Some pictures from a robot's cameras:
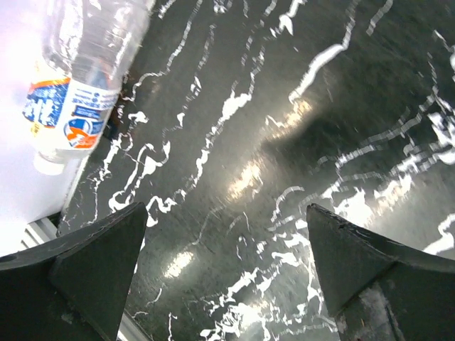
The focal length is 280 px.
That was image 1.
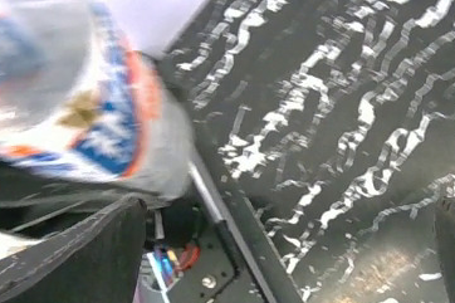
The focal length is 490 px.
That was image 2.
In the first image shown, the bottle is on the left.
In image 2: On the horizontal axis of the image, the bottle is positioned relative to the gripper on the left.
